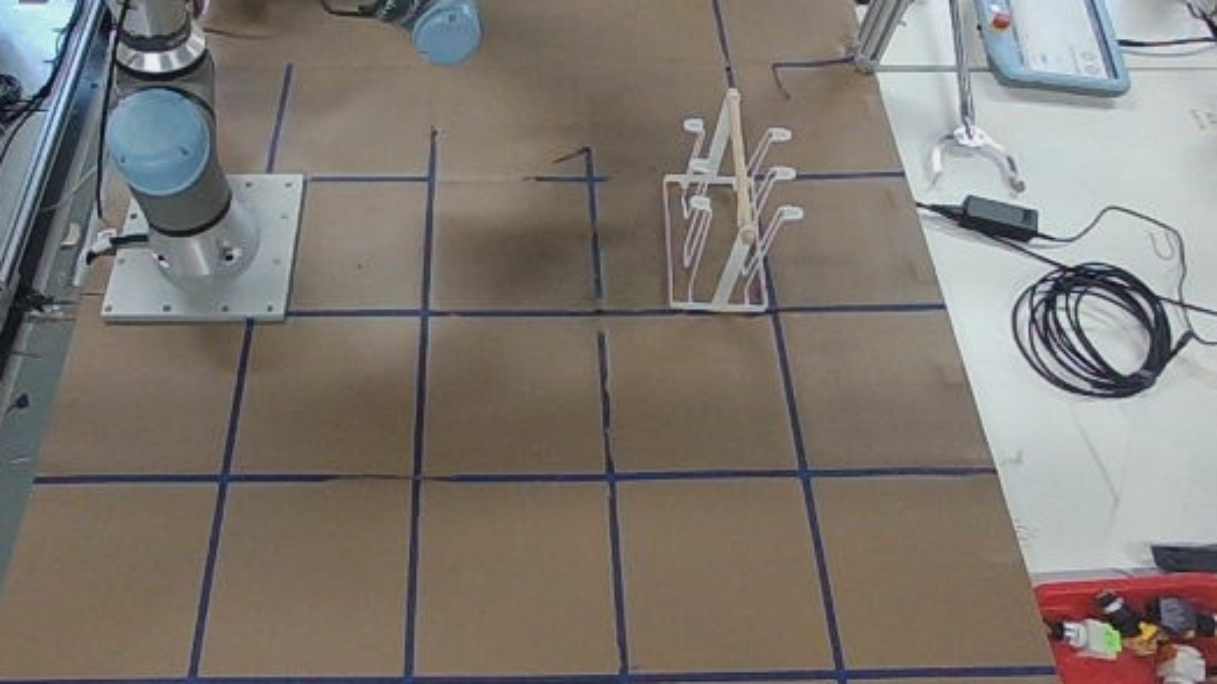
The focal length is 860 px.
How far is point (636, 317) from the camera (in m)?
1.18
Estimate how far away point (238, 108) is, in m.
1.37
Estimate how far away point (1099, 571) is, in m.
1.07
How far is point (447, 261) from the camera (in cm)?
122.1
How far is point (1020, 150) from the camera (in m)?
1.41
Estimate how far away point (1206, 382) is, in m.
1.20
